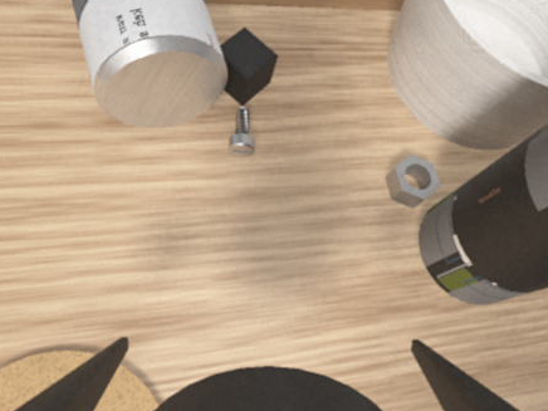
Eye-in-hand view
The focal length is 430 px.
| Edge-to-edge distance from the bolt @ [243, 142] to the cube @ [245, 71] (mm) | 7 mm |
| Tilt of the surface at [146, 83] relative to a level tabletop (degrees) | 90° |
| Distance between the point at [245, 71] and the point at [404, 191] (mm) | 112 mm |
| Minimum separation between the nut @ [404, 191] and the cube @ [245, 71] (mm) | 92 mm |
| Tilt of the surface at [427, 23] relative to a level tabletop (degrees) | 83° |
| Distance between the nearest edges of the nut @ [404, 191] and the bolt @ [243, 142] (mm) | 82 mm |
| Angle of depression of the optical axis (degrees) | 63° |
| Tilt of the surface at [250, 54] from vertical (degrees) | 90° |
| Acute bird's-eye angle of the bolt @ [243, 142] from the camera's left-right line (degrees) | 90° |
